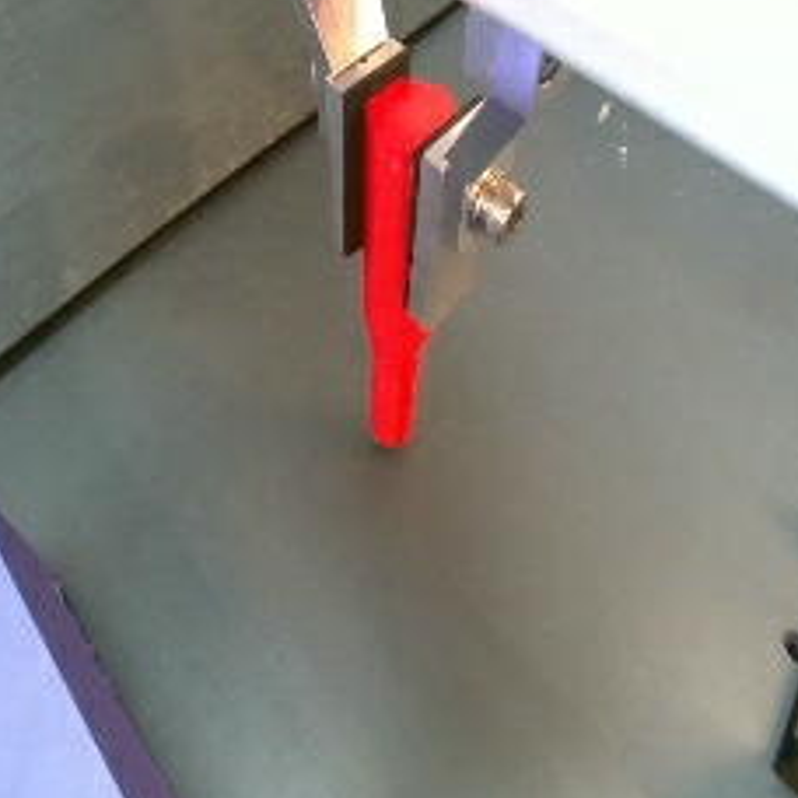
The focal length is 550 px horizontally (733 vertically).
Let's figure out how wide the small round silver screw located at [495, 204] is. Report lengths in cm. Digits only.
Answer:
1.4
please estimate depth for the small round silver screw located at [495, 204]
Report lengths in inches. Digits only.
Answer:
4.6
